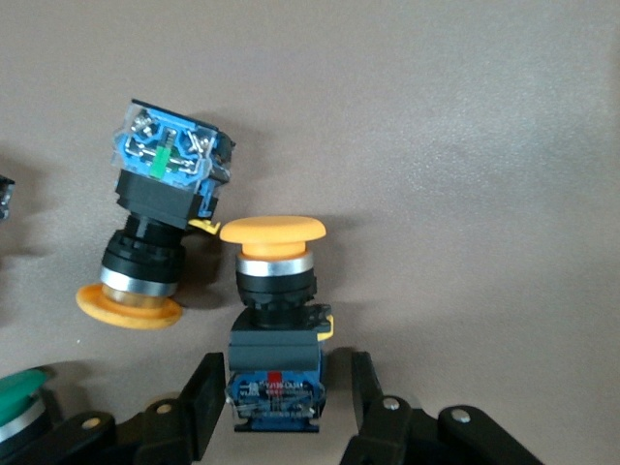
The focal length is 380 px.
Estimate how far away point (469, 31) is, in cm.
14.8
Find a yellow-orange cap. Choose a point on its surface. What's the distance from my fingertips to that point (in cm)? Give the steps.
Where the fingertips would meet: pixel (287, 370), depth ≈ 16.4 cm
Yellow-orange cap: pixel (267, 237), depth ≈ 12.9 cm
Forward = object depth − fingertip depth = 12.9 − 16.4 = -3.5 cm
Right of the fingertips ≈ -0.4 cm
Down from the fingertips ≈ -5.8 cm
Distance = √(forward² + right² + down²) = √((-3.5)² + (-0.4)² + (-5.8)²) = 6.8 cm
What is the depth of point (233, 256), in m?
0.162
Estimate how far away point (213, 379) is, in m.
0.141
